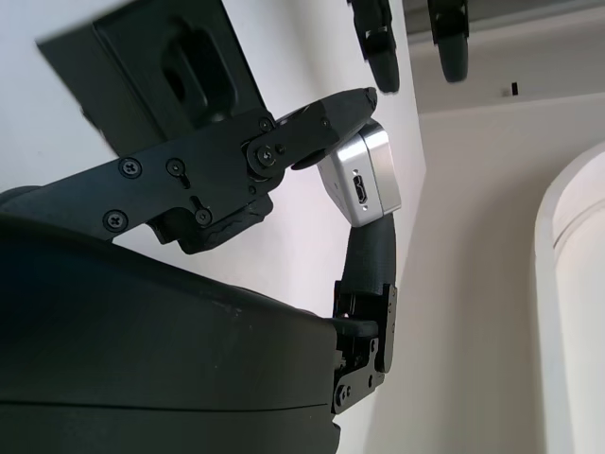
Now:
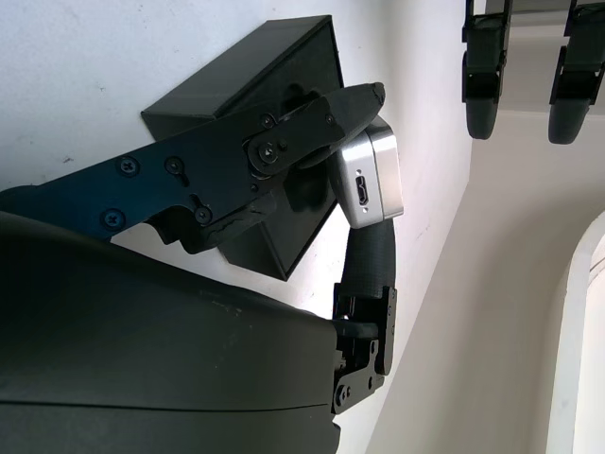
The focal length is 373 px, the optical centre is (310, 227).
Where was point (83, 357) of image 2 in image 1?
on the gripper
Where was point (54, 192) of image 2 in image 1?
on the gripper
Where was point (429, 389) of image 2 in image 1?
[412, 363]
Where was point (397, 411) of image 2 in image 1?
[384, 391]
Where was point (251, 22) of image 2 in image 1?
out of view
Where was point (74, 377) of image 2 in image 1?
on the gripper
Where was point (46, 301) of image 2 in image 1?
on the gripper
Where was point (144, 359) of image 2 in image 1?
on the gripper
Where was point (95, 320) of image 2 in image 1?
on the gripper
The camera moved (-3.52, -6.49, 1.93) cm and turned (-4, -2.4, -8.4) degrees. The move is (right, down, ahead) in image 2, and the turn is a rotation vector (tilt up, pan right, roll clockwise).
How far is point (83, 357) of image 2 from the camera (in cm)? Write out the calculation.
In image 1: it moves with the camera, so can't triangulate
Depth by eye ≈ 5.2 cm
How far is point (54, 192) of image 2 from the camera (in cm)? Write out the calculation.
In image 1: it moves with the camera, so can't triangulate
Depth by eye ≈ 6.3 cm
